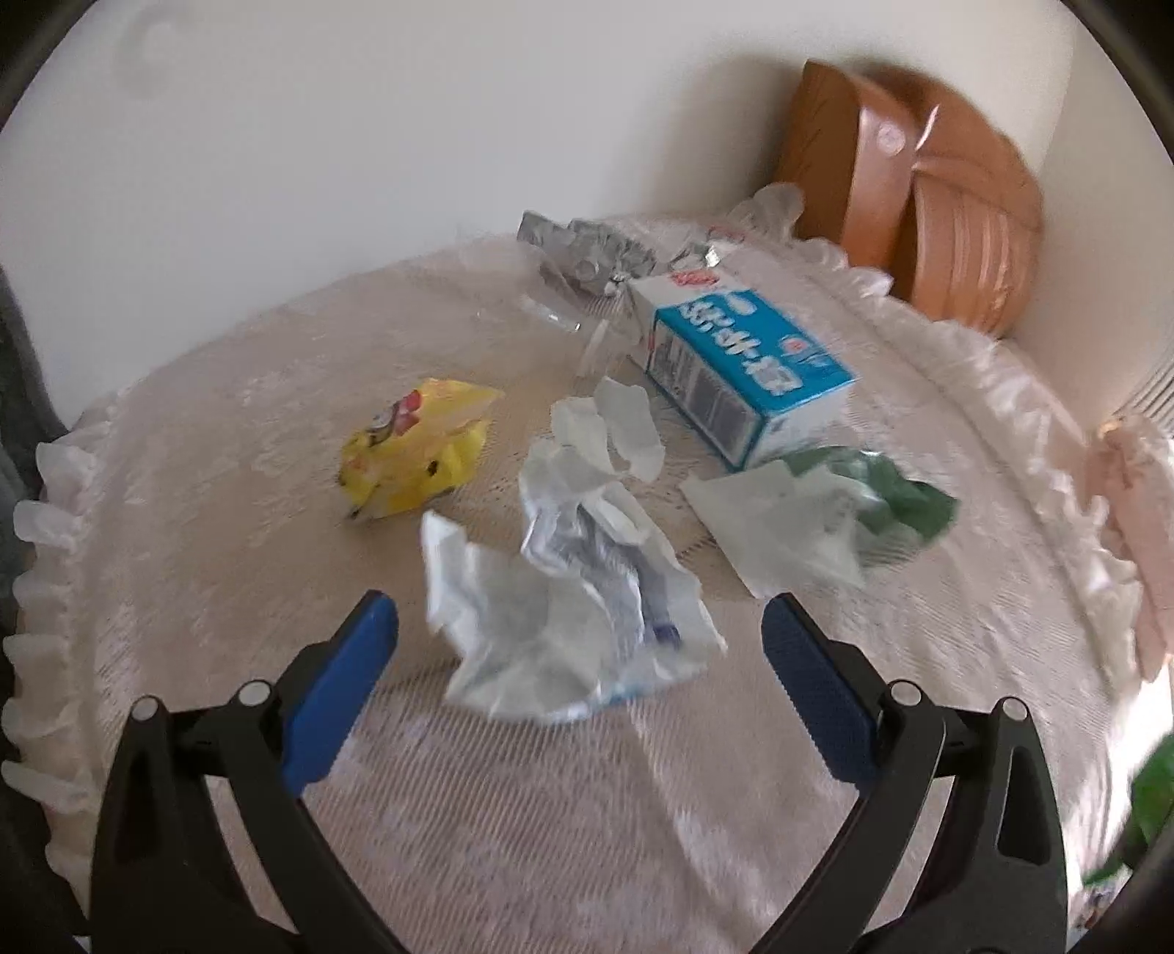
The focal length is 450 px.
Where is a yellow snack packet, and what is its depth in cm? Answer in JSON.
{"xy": [417, 456], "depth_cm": 15.4}
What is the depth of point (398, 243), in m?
0.29
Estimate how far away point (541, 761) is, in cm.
12.6
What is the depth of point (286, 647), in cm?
13.7
